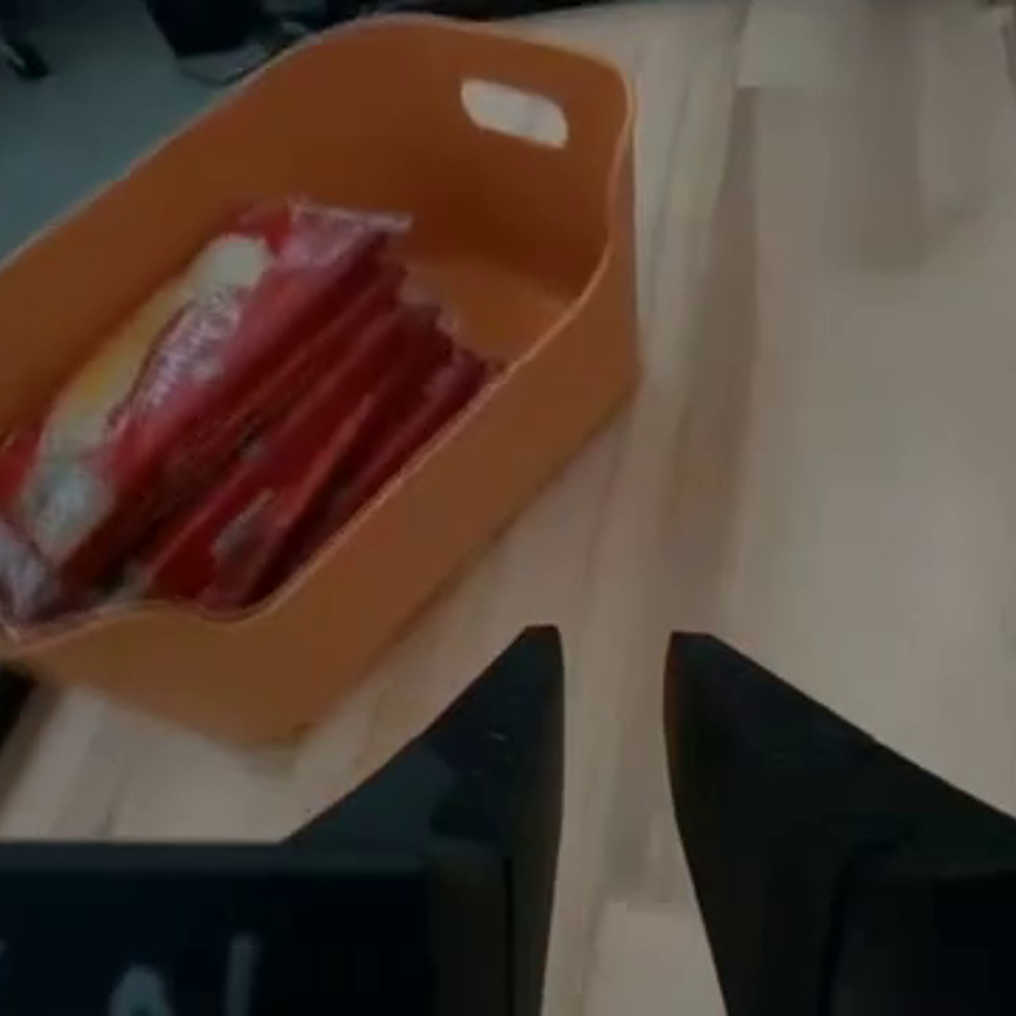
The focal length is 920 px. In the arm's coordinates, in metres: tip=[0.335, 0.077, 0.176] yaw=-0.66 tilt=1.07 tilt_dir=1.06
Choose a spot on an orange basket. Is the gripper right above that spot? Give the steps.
Orange basket: pixel (351, 131)
Going straight down, the gripper lands at: (762, 1011)
Gap right in the picture: about -0.117 m
Gap up in the picture: about 0.326 m
Picture right, in the arm's axes = (cos(yaw), sin(yaw)) = (cos(-0.66), sin(-0.66)) = (0.790, -0.613)
Picture up, in the arm's axes = (-sin(yaw), cos(yaw)) = (0.613, 0.790)
Move = gap right * picture right + gap up * picture up = -0.117 * (0.790, -0.613) + 0.326 * (0.613, 0.790) = (0.107, 0.329) m
Target = tip + move = (0.335, 0.077) + (0.107, 0.329) = (0.442, 0.406) m
Distance to move = sqrt(0.107^2 + 0.329^2) = 0.346 m
Lined up (within 0.02 m)? 0.346 >= 0.02, so no
